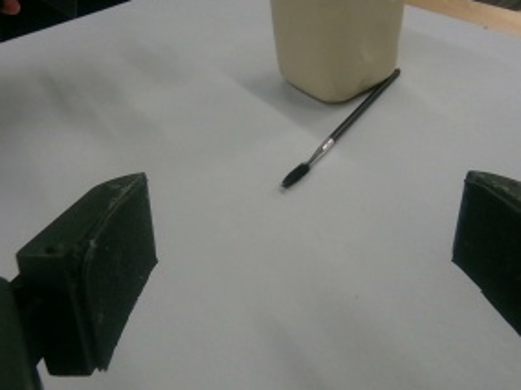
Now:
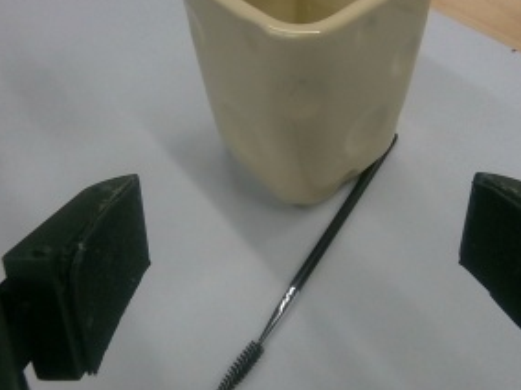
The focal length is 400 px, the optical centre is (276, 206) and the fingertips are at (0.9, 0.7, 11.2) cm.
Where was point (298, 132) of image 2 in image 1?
[330, 33]
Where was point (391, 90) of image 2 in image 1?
[390, 12]
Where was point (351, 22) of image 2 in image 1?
out of view
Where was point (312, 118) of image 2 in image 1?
[341, 17]
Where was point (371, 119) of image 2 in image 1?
[378, 31]
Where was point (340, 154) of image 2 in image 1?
[359, 56]
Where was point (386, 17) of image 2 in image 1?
out of view
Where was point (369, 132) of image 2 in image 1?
[378, 44]
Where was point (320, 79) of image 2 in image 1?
out of view
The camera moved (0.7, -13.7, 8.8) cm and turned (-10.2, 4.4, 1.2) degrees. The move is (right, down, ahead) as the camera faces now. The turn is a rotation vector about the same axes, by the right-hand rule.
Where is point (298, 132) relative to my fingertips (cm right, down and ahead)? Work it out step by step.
Same point in image 1: (330, 33)
Lens distortion: small
Corrected for the turn = (330, 33) rotated by (10.2, -4.4, -1.2) degrees = (298, -59)
Disparity in y = -59 - 132 = -191 px
Pixels from centre = -59 - 206 = -265 px
Depth = (focal length * move down - pixels from centre * move ahead) / disparity = (400 * (-13.7) - (-265) * 8.8) / (-191) = (-5480 - (-2332)) / (-191) = -3148 / (-191) = 16.5 cm
Right of the camera = (x - centre x) * depth / focal length = (298 - 276) * 16.5 / 400 = 0.9 cm
Down from the camera = (y - centre y) * depth / focal length = (132 - 206) * 16.5 / 400 = -3.1 cm
Offset = (right, down, depth) - fingertips = (0.9, -3.1, 16.5) - (0.9, 0.7, 11.2) = (0.0, -3.8, 5.3) cm
Would closing now pinch that exact spot? no
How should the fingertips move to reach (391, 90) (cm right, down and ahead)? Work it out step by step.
Same point in image 1: (390, 12)
Lens distortion: small
Corrected for the turn = (390, 12) rotated by (10.2, -4.4, -1.2) degrees = (363, -83)
Disparity in y = -83 - 90 = -173 px
Pixels from centre = -83 - 206 = -289 px
Depth = (focal length * move down - pixels from centre * move ahead) / disparity = (400 * (-13.7) - (-289) * 8.8) / (-173) = (-5480 - (-2543.2)) / (-173) = -2936.8 / (-173) = 17.0 cm
Right of the camera = (x - centre x) * depth / focal length = (391 - 276) * 17.0 / 400 = 4.9 cm
Down from the camera = (y - centre y) * depth / focal length = (90 - 206) * 17.0 / 400 = -4.9 cm
Offset = (right, down, depth) - fingertips = (4.9, -4.9, 17.0) - (0.9, 0.7, 11.2) = (4.0, -5.6, 5.8) cm
Would closing now pinch that exact spot? no
